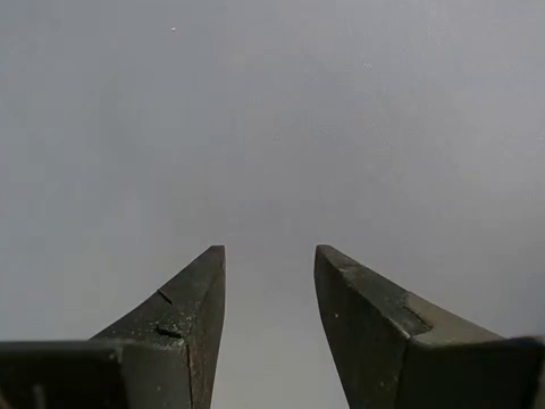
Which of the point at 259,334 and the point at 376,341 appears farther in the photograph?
the point at 259,334

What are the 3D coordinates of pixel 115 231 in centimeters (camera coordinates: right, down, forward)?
(-8.2, 1.4, 18.7)

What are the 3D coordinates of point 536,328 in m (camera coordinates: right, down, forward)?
(0.128, 0.061, 0.187)

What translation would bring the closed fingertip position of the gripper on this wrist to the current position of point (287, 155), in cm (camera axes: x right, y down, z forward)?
(0.5, -4.4, 7.6)

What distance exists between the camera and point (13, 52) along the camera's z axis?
0.612 feet

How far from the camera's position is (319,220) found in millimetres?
186

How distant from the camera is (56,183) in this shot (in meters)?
0.187

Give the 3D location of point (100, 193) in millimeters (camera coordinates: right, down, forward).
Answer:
(-90, -6, 187)

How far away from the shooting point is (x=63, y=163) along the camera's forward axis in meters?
0.187

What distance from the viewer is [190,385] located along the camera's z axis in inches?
2.30

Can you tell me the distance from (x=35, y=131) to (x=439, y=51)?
0.211m

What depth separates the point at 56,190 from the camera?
7.35 inches

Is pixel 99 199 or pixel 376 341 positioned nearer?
pixel 376 341

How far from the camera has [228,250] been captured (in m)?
0.187

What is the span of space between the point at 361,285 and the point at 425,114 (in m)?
0.133

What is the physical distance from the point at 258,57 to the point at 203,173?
2.54 inches

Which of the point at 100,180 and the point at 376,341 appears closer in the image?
the point at 376,341

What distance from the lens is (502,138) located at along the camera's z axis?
18.5cm

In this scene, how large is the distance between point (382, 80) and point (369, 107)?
15 mm

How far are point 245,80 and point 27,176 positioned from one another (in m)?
0.127

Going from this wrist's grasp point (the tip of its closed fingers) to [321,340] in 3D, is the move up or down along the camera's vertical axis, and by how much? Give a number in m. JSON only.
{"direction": "down", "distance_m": 0.049}

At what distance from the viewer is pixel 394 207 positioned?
18.6 cm

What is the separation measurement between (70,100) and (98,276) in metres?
0.094

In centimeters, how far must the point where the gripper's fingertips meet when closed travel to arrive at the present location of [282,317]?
8.6

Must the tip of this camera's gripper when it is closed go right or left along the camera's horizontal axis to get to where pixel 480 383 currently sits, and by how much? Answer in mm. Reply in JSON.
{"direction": "right", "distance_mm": 24}
